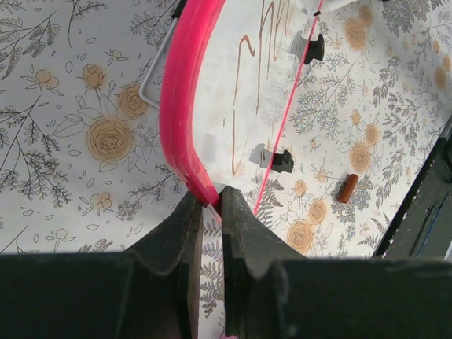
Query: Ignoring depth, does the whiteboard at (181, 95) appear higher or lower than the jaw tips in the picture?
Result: Higher
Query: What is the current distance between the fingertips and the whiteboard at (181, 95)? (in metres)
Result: About 0.072 metres
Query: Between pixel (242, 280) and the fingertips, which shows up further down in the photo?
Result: Pixel (242, 280)
